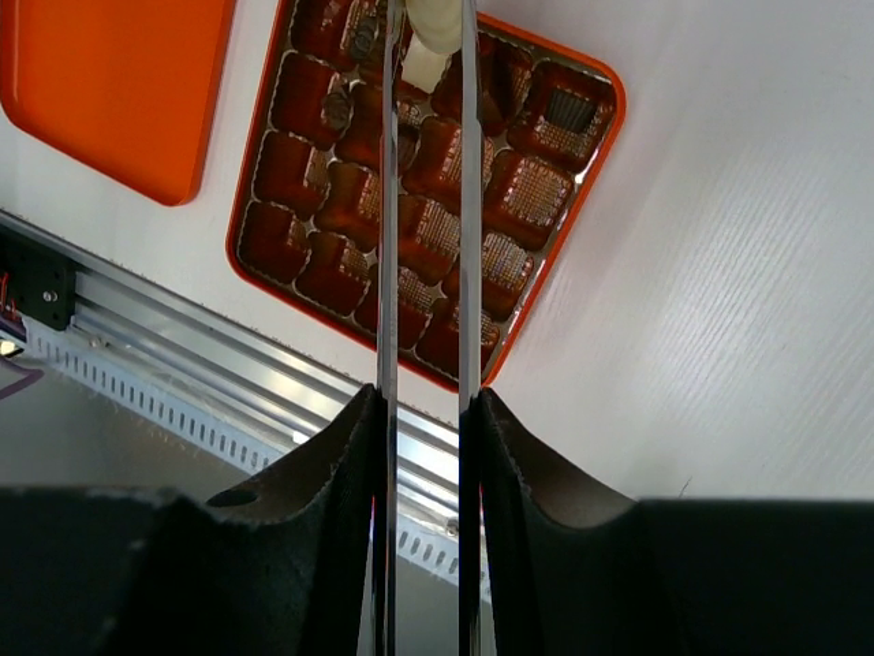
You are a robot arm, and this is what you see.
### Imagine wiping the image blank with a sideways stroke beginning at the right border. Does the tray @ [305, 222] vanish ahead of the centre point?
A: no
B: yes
A

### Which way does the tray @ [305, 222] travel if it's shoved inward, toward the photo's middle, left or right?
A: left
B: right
B

